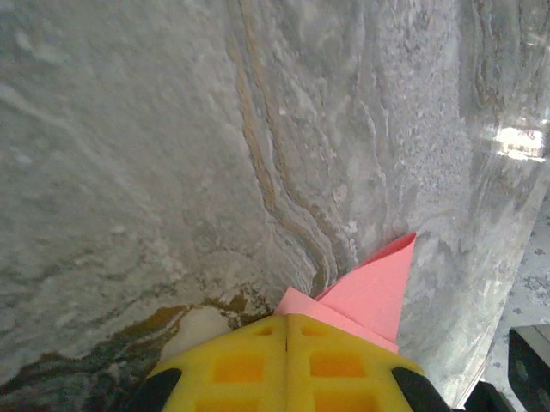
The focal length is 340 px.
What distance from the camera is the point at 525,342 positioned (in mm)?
166

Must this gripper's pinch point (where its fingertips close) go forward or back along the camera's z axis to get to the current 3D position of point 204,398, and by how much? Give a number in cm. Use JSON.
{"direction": "back", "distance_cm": 3.5}

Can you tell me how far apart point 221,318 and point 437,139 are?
0.112 m

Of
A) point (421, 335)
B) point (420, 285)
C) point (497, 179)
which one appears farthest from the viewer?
point (497, 179)

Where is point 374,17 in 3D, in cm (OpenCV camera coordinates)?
(2.4, -4.8, 8.4)

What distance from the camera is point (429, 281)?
0.186 m

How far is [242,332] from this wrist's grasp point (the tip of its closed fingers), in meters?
0.019

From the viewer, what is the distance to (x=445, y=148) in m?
0.146

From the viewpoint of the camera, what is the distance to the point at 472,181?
0.623 ft

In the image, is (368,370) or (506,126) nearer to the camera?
(368,370)

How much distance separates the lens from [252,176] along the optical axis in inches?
2.77

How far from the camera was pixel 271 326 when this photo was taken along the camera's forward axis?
0.081 metres

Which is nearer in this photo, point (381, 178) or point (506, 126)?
point (381, 178)

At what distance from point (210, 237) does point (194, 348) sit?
0.98 inches

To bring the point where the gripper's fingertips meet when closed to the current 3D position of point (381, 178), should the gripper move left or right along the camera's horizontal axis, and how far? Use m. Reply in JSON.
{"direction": "right", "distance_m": 0.032}

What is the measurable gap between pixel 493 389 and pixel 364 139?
209 mm

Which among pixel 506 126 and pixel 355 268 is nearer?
pixel 355 268

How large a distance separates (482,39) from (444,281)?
139mm

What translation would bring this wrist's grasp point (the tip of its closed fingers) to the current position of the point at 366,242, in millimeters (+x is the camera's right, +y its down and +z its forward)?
(29, -23, 24)

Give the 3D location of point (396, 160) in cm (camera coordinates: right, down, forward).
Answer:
(4.0, -1.6, 11.5)

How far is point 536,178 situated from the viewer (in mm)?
378

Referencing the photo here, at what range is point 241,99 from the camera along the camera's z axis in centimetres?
6.3

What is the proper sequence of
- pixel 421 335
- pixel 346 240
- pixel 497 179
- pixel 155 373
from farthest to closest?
pixel 497 179, pixel 421 335, pixel 346 240, pixel 155 373

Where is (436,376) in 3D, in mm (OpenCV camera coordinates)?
(135, 146, 287)

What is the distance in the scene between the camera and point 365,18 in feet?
0.268

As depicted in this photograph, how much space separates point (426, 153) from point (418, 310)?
0.323 feet

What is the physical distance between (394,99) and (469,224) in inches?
5.90
